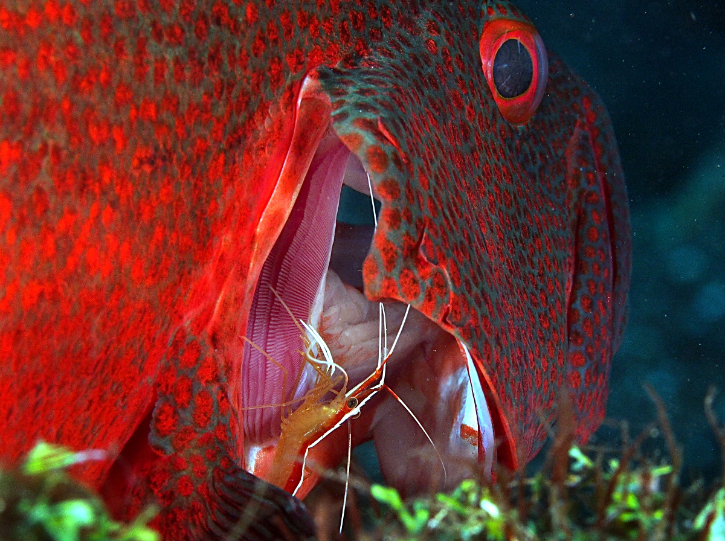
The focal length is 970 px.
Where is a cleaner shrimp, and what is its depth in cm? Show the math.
Position in the image: (326, 407)
Opposite edges: (289, 491), (370, 181)
Span in the image = √((370 - 289)² + (491 - 181)²) = 320 px
Actual span ≈ 5.8 cm
Distance = focal length · actual span / span in the image = 970 · 5.8 / 320 = 17.6 cm
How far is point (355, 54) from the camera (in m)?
0.156
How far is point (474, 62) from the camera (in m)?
0.174
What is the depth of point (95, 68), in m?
0.130
